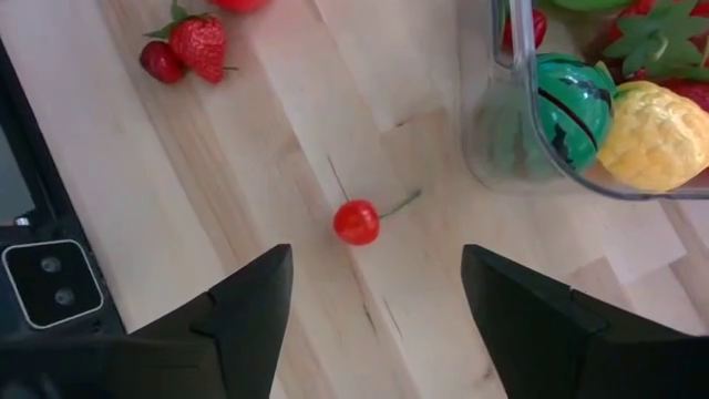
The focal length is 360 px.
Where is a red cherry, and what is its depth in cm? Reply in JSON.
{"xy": [355, 222], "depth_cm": 19.6}
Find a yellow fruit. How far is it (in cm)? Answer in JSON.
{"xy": [654, 140], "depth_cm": 16.7}
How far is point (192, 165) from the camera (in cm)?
21.7
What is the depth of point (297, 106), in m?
0.219
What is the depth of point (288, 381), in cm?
20.8
